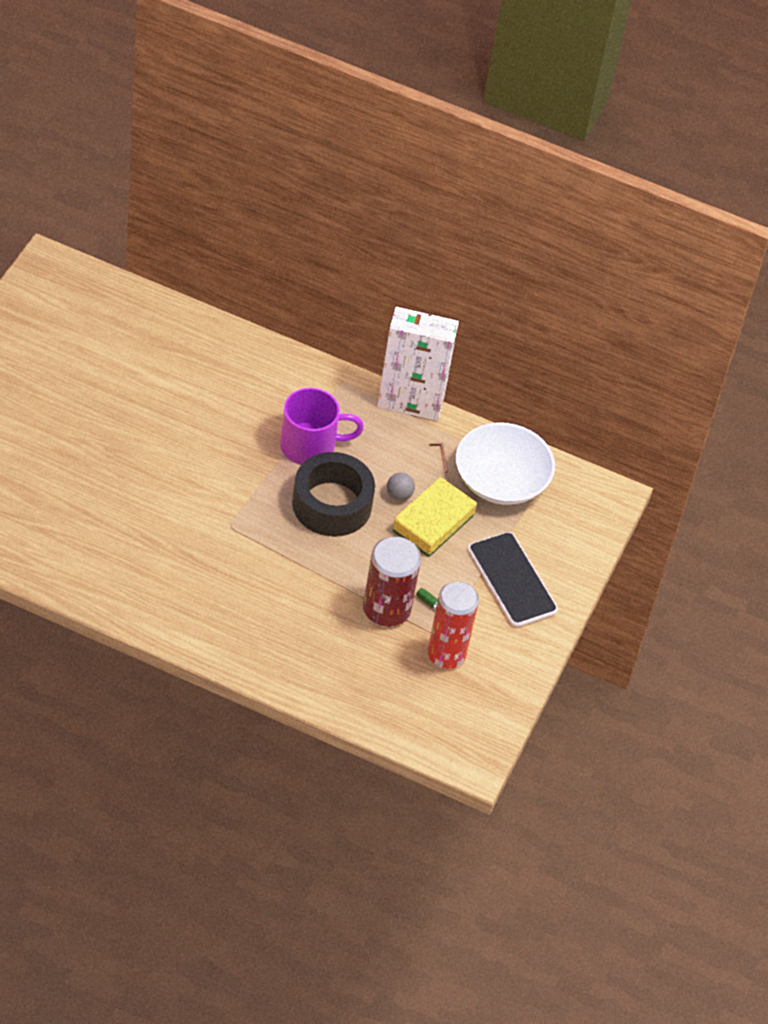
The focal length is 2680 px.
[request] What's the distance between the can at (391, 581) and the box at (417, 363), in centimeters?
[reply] roughly 38 cm
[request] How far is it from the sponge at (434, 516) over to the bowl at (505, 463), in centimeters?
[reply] roughly 16 cm
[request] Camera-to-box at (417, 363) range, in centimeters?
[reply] roughly 374 cm
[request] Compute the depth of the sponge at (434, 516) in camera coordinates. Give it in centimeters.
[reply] roughly 368 cm
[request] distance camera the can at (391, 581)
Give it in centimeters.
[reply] roughly 351 cm
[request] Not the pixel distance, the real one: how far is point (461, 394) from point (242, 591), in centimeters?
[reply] roughly 85 cm
